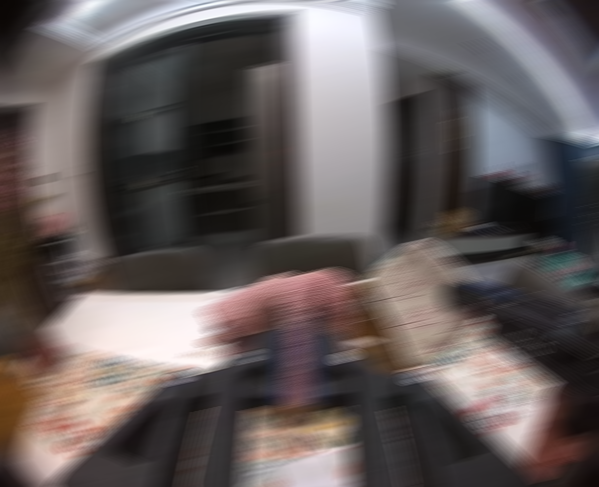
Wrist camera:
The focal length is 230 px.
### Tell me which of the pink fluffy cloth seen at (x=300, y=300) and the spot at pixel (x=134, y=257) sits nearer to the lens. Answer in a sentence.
The pink fluffy cloth seen at (x=300, y=300) is nearer the lens.

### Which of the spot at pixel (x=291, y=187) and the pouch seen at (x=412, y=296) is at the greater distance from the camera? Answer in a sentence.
The spot at pixel (x=291, y=187) sits farther back.

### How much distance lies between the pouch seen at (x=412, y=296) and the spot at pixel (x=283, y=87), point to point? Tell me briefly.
Just about 145.0 centimeters.

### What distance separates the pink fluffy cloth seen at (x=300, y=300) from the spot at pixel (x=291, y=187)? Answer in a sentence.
The distance is about 133.1 centimeters.

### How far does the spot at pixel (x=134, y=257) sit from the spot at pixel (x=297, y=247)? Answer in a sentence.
It comes to 56.9 centimeters.

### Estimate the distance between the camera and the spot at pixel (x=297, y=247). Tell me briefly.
Around 74.5 centimeters.

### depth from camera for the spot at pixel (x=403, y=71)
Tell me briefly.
216.1 centimeters.

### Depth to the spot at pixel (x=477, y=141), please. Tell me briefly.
Roughly 201.0 centimeters from the viewpoint.

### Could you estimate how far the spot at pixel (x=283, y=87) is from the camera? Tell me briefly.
114.2 centimeters.

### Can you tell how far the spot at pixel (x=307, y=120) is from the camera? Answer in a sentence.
It's about 121.6 centimeters away.

